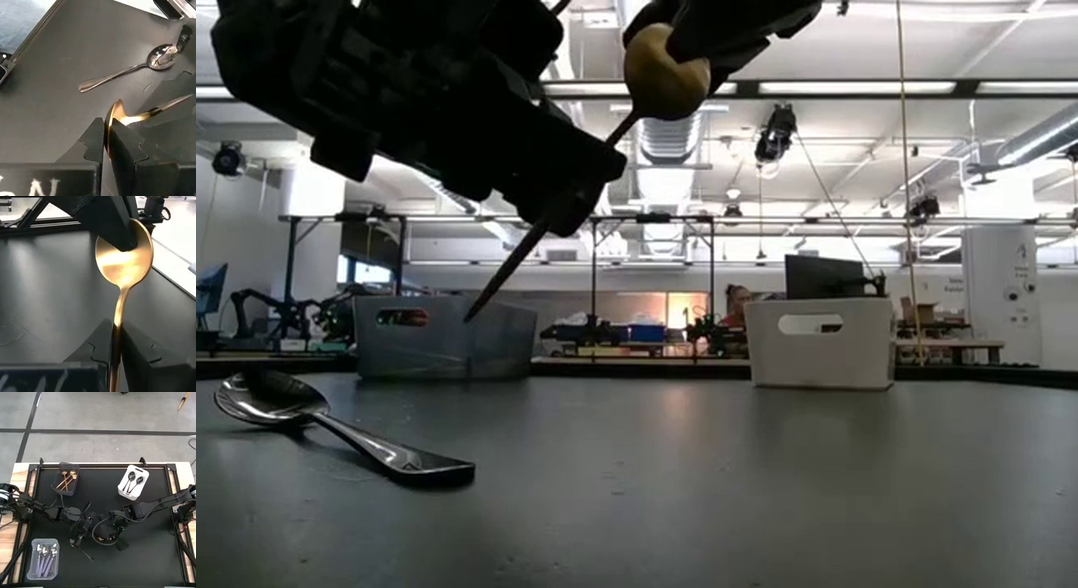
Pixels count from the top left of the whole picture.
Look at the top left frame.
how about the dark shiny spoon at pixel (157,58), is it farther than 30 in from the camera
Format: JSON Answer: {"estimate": false}
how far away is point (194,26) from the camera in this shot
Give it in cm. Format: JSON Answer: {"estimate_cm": 12.1}
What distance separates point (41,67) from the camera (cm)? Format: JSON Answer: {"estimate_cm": 30.9}
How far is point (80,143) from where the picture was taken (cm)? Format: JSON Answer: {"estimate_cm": 7.2}
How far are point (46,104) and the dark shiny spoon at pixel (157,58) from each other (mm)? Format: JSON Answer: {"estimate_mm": 190}
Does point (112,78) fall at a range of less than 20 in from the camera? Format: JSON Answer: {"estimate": true}
